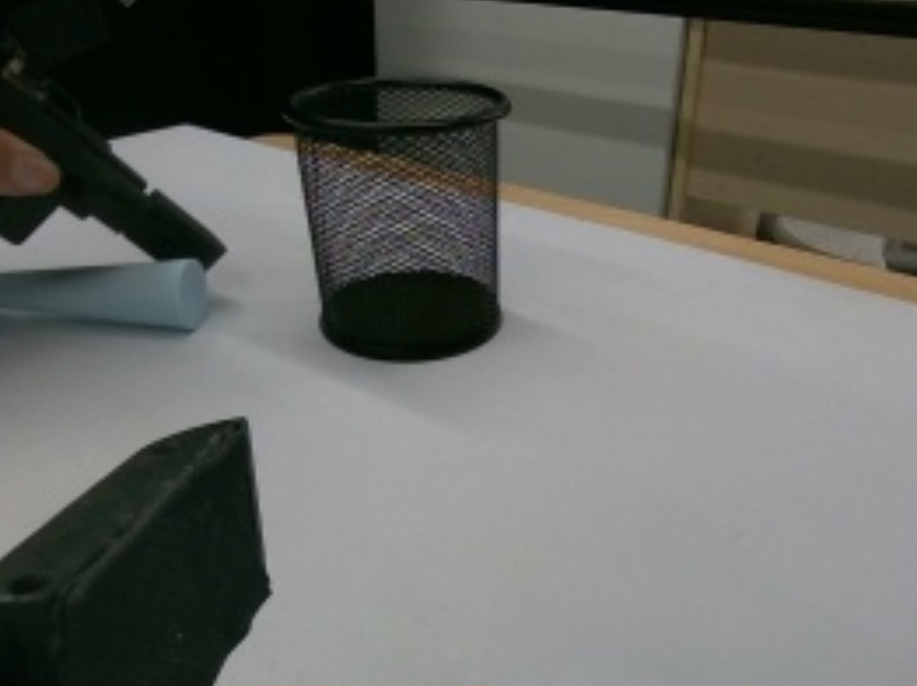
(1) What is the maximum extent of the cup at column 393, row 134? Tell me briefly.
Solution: Roughly 0.127 m.
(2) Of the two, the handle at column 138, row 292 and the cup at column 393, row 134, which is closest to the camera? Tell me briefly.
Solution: The cup, I think.
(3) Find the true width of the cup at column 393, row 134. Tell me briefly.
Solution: Somewhere near 0.076 m.
